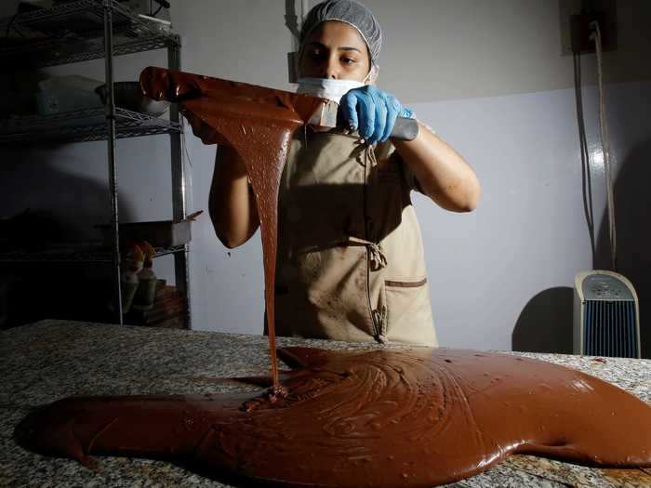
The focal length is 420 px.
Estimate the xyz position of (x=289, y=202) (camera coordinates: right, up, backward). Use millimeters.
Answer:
(-121, 142, -1435)

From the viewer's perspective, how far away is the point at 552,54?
2043mm

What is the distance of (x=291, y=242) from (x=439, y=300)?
1.17 meters

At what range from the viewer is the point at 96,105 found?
2.36m

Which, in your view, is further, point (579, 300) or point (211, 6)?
point (211, 6)

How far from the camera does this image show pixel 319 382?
0.86 meters

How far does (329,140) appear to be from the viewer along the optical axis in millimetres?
1478

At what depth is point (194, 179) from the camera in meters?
2.65

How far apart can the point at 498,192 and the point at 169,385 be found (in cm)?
182

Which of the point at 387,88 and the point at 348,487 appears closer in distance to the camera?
the point at 348,487

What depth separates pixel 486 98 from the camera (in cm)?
213

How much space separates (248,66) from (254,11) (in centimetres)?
31

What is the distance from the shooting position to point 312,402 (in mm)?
780

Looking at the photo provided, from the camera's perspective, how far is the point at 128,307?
7.91ft

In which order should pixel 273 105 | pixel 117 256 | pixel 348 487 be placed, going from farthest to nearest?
pixel 117 256, pixel 273 105, pixel 348 487

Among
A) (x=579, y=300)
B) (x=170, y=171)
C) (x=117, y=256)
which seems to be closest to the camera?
(x=579, y=300)

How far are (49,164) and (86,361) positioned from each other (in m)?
2.38

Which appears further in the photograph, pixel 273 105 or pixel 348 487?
pixel 273 105

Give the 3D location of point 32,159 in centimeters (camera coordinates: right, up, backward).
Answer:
(-203, 59, -294)

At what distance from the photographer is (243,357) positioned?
109cm

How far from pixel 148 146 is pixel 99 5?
80 centimetres

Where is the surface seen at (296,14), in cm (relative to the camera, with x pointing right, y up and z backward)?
(-16, 129, -238)

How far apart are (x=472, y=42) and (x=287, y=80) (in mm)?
1001
